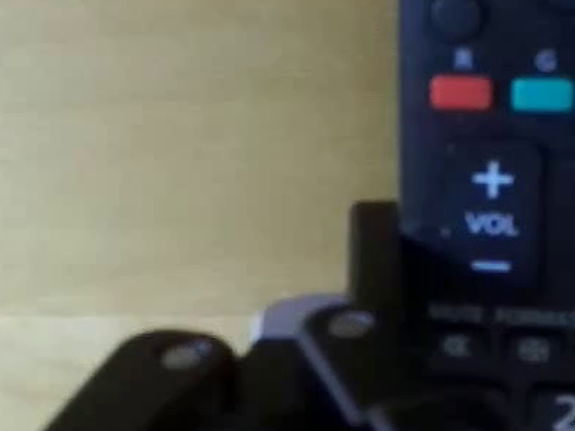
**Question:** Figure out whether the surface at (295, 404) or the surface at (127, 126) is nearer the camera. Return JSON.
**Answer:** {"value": "surface at (295, 404)"}

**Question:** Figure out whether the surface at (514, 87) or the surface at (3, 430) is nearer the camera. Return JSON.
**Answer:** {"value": "surface at (514, 87)"}

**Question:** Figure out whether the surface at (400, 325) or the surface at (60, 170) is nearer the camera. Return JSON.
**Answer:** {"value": "surface at (400, 325)"}

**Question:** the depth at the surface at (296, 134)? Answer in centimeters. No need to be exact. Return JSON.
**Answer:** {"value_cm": 17}

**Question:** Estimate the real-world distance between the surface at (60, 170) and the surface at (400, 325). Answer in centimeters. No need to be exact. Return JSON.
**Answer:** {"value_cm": 8}

